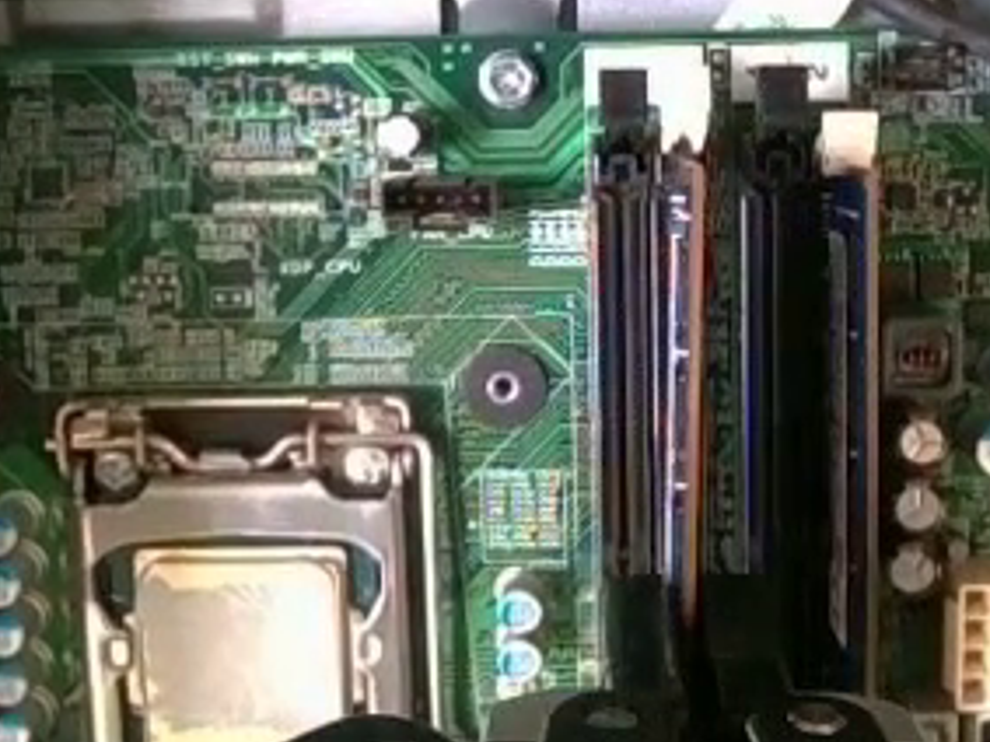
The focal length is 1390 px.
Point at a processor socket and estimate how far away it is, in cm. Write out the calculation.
Position in the image: (253, 526)
Opposite edges: (88, 611), (428, 570)
Span in the image = sqrt((428 - 88)^2 + (611 - 570)^2) = 342 px
Physical span: about 4.9 cm
Depth = focal length * physical span / span in the image = 1390 * 4.9 / 342 = 19.9 cm
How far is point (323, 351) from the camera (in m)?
0.197
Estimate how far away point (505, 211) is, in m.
0.195
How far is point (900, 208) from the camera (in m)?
0.196
